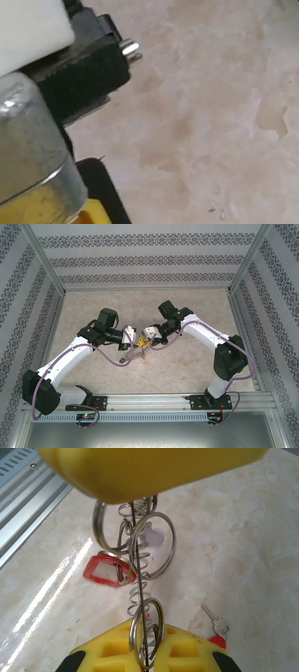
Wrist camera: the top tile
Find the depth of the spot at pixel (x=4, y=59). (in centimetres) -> 6.8
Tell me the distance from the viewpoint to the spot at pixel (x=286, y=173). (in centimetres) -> 35.7
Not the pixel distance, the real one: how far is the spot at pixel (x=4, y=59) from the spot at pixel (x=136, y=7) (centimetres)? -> 48.5
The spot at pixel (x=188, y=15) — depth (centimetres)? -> 50.7
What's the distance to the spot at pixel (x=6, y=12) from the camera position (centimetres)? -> 6.8
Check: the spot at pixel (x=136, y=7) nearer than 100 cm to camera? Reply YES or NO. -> YES
